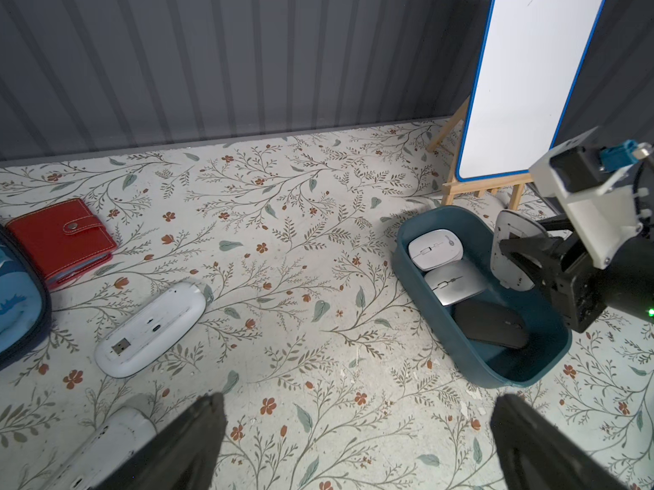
Between pixel (180, 357) and pixel (323, 16), the one closer to the camera is pixel (180, 357).
The image puts pixel (377, 117) at a depth of 67.3 cm.
The distance between the lens and pixel (501, 298) is 42.1 cm.
The camera is separated from pixel (174, 309) by 34.1 cm.
As the crow flies, pixel (227, 175) to pixel (377, 117) is 37.5 cm.
